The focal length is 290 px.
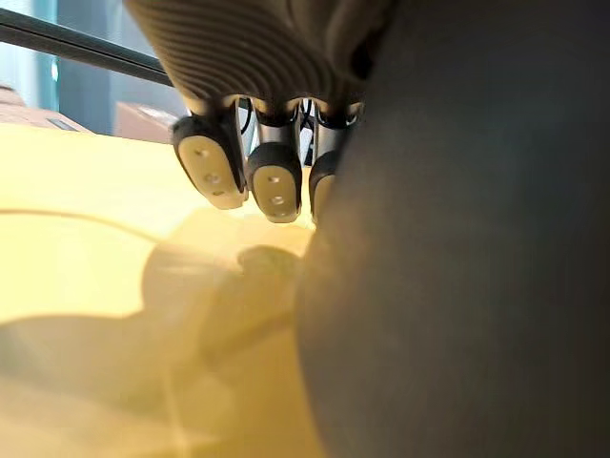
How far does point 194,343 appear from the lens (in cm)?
9.1

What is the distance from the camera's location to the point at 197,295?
109 millimetres

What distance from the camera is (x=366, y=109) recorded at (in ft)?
0.21

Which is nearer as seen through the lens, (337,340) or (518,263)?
(518,263)

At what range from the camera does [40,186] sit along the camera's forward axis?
142 mm

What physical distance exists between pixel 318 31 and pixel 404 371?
0.228ft

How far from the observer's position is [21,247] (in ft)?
0.33

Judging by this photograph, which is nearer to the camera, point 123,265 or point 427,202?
point 427,202

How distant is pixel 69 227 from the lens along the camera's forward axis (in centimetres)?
12.1

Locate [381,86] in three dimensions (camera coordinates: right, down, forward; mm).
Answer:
(14, -31, 59)

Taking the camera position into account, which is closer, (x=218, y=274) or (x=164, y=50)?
(x=164, y=50)

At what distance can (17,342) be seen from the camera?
0.07 meters

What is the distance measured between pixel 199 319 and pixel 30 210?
0.308ft

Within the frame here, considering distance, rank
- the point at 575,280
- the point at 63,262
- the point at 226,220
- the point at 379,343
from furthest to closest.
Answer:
1. the point at 226,220
2. the point at 63,262
3. the point at 379,343
4. the point at 575,280

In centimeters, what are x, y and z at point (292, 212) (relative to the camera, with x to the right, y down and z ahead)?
(-0.9, -1.1, 11.7)

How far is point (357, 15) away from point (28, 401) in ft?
0.34

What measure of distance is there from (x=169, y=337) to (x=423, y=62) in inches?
3.86

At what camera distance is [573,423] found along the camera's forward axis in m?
0.05

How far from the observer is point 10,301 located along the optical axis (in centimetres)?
8.2

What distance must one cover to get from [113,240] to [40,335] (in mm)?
53

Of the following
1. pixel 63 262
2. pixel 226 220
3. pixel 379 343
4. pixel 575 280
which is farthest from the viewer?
pixel 226 220

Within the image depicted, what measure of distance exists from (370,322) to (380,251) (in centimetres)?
1.8

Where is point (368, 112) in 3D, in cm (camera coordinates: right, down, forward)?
(1.2, -2.8, 6.3)
